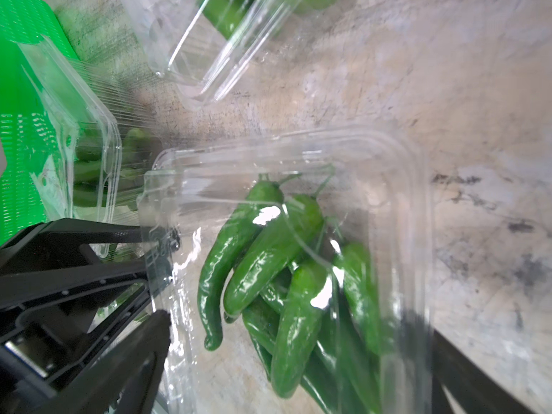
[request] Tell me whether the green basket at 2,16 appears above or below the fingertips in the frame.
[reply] Above
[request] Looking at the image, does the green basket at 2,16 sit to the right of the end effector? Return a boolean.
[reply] False
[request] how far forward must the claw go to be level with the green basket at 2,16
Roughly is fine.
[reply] 9 in
